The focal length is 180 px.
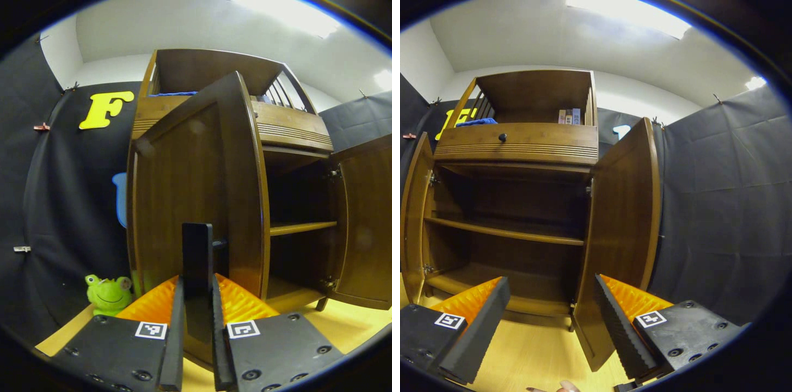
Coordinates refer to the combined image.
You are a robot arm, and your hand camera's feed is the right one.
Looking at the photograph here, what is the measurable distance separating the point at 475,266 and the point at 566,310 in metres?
0.538

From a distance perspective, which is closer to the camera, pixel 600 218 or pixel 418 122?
pixel 600 218

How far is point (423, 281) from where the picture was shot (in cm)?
30.1

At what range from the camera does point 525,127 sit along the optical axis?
0.484 metres

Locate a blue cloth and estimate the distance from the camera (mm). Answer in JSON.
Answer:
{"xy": [475, 122], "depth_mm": 493}

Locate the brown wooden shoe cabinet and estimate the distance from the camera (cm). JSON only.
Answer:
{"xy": [521, 144], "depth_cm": 46.7}

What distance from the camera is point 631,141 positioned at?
27.0cm

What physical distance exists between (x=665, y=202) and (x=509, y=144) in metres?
1.098

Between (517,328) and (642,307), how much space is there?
585 mm

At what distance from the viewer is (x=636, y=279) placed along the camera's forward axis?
0.195 m

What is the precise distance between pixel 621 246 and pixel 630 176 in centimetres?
12.4

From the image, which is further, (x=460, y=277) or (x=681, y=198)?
(x=681, y=198)

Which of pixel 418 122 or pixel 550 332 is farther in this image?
pixel 418 122

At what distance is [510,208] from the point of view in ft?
2.490

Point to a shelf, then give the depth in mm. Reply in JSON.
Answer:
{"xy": [505, 233], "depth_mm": 437}

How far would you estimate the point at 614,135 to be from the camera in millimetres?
1230

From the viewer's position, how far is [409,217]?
26.4 centimetres

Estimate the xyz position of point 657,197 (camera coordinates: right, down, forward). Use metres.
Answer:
(0.075, 0.001, 0.202)

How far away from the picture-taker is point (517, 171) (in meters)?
0.538

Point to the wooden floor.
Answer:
(527, 354)

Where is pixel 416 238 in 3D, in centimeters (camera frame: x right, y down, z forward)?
(-53.6, 15.2, 30.9)
